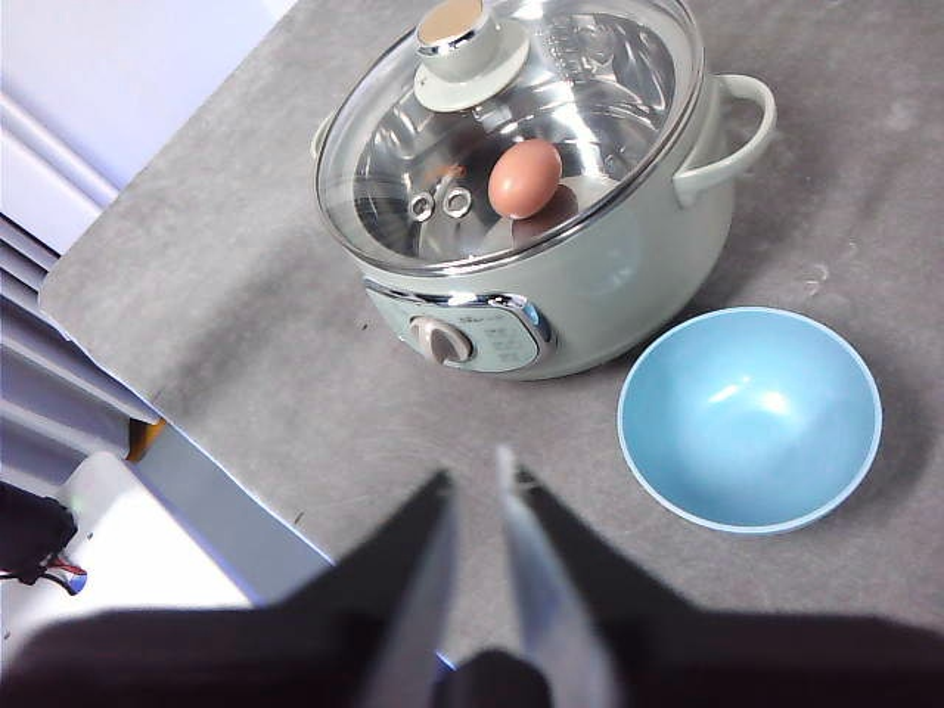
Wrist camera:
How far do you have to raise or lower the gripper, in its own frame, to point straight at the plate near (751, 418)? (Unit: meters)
0.094 meters down.

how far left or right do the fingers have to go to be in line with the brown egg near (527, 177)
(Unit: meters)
0.029 meters to the right.

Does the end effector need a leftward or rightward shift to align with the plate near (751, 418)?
Right.

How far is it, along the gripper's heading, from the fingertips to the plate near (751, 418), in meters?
Approximately 0.212 meters.

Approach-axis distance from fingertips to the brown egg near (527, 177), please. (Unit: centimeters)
Approximately 32.1 centimeters.

